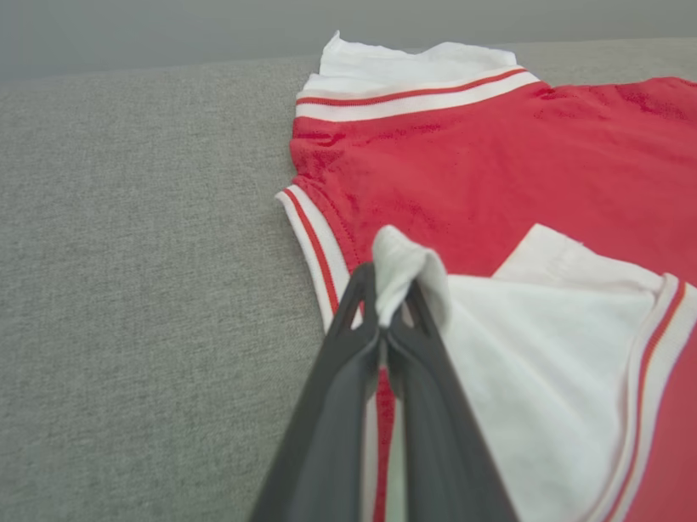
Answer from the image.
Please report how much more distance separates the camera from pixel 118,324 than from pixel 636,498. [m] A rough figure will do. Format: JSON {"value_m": 0.03}
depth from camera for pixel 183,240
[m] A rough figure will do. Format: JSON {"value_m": 0.19}
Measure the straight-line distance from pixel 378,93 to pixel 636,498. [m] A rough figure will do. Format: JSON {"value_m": 0.22}
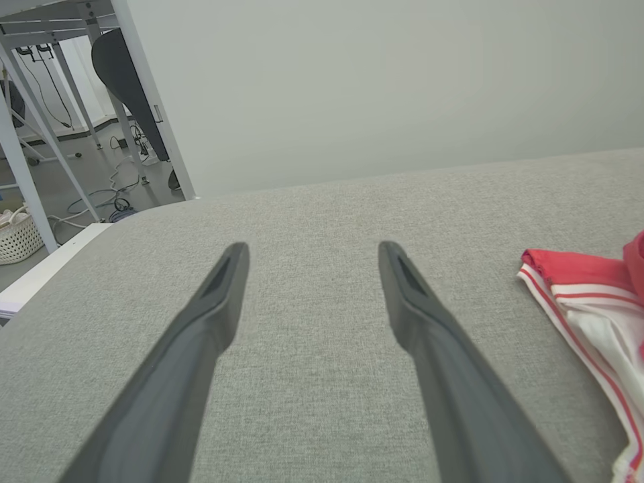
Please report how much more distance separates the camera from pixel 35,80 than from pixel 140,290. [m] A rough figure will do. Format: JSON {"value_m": 1.63}
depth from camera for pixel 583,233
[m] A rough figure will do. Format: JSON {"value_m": 0.29}
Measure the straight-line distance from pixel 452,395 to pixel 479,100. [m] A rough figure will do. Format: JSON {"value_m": 0.69}
